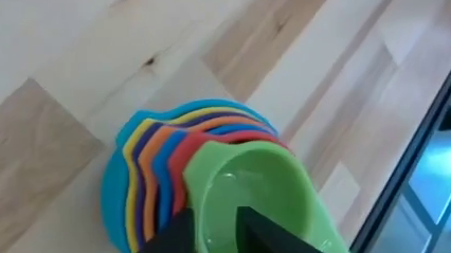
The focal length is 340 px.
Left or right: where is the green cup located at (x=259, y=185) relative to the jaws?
Right.
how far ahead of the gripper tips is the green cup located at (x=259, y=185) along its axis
1.2 in.
